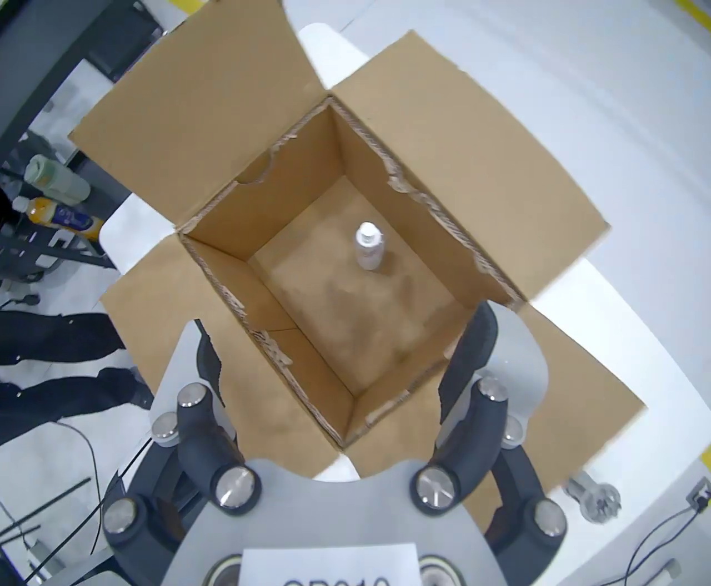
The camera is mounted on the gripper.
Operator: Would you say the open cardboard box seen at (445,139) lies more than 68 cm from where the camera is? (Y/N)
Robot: N
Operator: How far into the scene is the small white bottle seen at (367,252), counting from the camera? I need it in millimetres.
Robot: Roughly 327 mm
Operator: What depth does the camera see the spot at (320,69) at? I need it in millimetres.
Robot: Roughly 480 mm
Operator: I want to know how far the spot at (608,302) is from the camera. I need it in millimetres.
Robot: Roughly 389 mm
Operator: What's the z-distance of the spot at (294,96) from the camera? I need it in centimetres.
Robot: Roughly 28.2 cm
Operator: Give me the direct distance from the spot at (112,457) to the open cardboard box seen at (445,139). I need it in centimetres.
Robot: Roughly 158.9 cm
